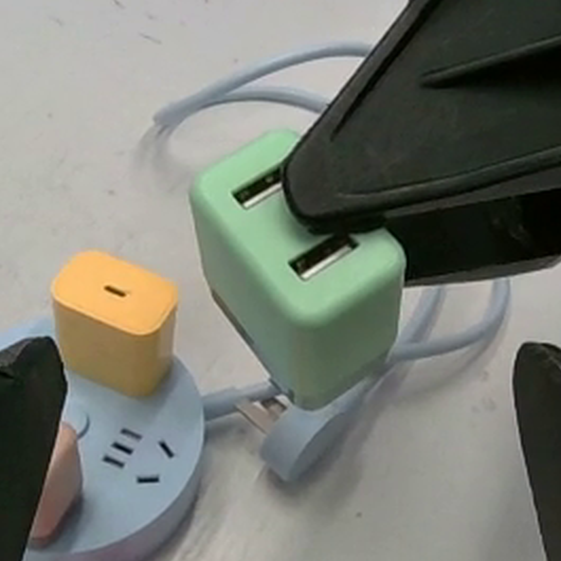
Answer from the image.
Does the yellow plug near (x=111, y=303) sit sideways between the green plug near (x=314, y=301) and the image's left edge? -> yes
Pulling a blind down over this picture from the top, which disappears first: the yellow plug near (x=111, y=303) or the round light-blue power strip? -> the yellow plug
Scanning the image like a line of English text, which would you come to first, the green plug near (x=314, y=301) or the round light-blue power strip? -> the round light-blue power strip
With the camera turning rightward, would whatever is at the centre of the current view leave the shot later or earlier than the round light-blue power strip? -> later
